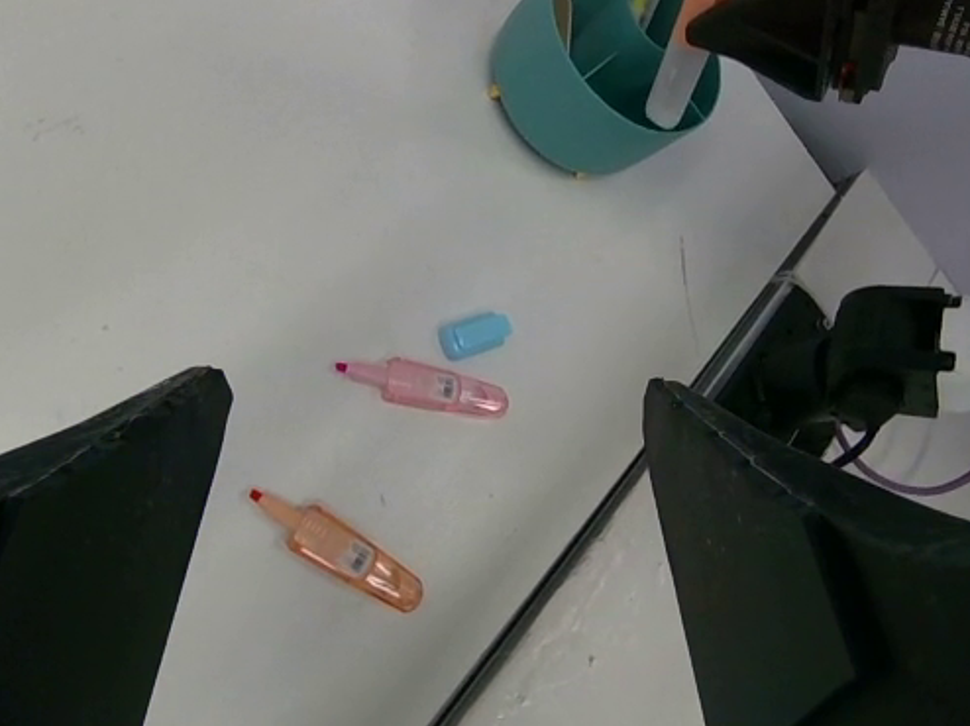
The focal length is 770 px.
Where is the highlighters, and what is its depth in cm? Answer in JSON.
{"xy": [340, 550], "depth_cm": 41.6}
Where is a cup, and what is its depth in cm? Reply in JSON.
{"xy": [570, 103], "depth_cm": 49.8}
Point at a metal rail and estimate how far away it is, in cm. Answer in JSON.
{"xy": [717, 377], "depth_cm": 59.6}
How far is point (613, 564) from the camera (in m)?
0.51
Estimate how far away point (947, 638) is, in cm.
5.7
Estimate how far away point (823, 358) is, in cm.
55.7
